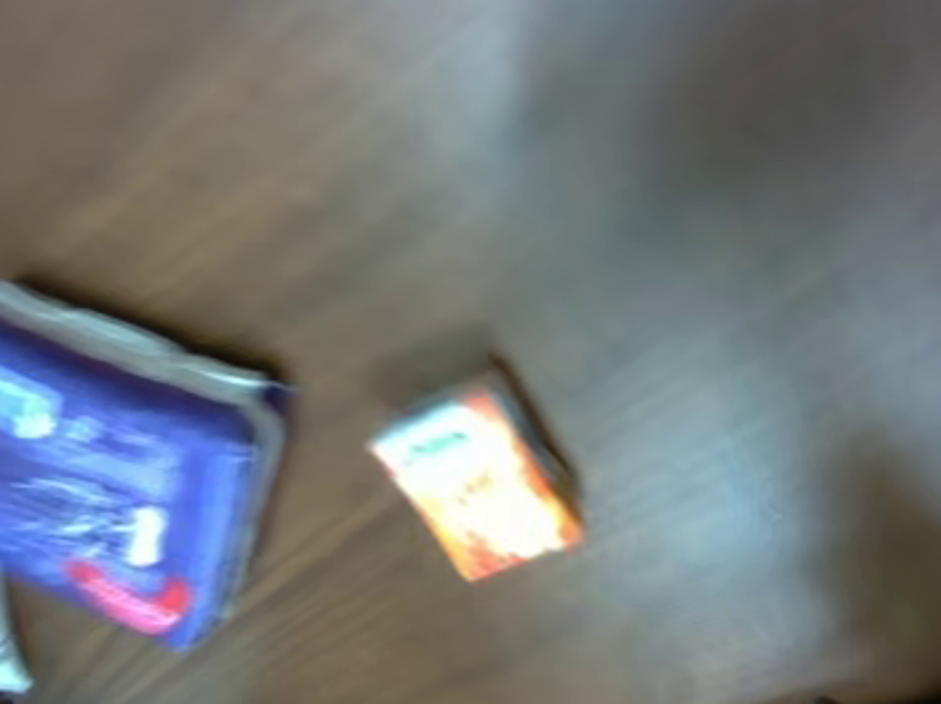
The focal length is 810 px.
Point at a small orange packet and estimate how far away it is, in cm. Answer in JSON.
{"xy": [471, 463], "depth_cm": 29.7}
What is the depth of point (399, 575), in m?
0.378
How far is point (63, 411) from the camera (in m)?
0.301
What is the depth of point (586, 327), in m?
0.293
